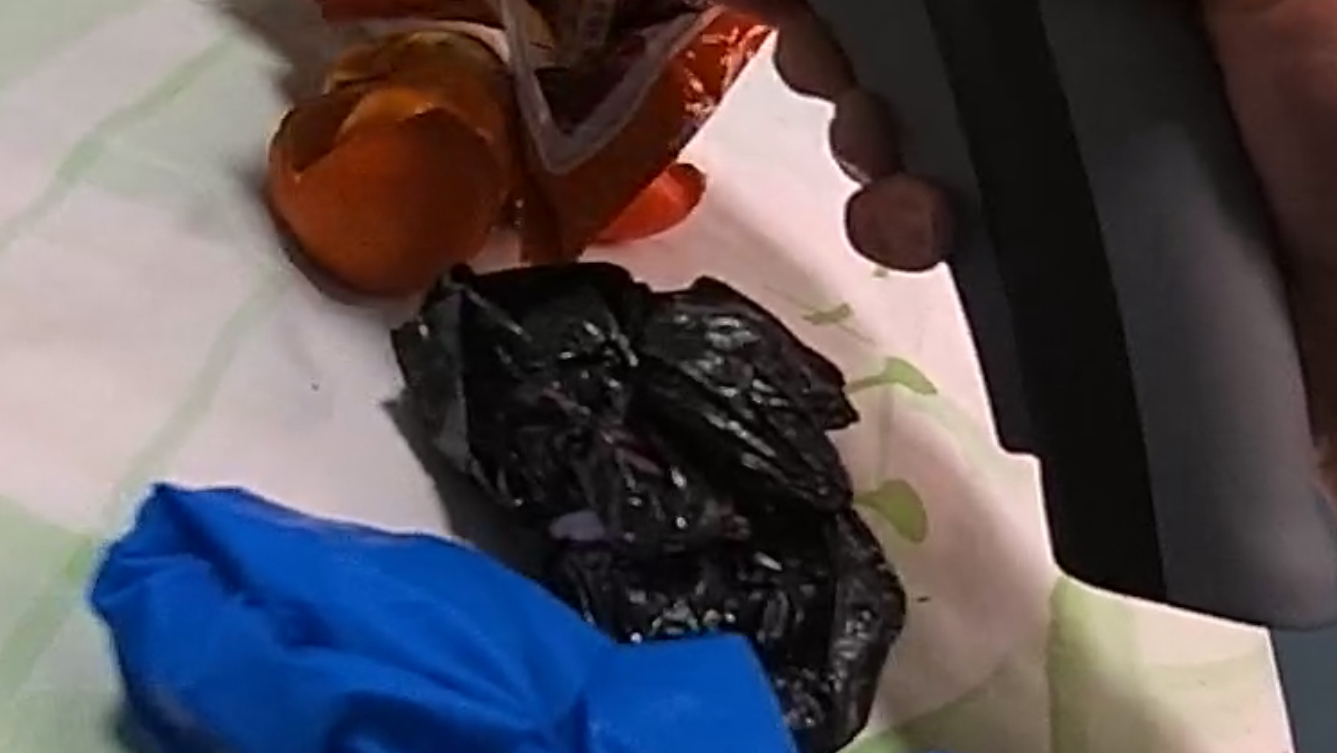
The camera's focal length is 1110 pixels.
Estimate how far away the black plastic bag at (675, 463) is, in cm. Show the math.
True span: about 8.1 cm
Edge pixels: (436, 284), (899, 631)
Span in the image = sqrt((899 - 436)^2 + (631 - 284)^2) = 579 px
Depth = focal length * true span / span in the image = 1110 * 8.1 / 579 = 15.5 cm
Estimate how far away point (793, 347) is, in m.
0.151
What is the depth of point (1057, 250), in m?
0.127
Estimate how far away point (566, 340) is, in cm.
15.4
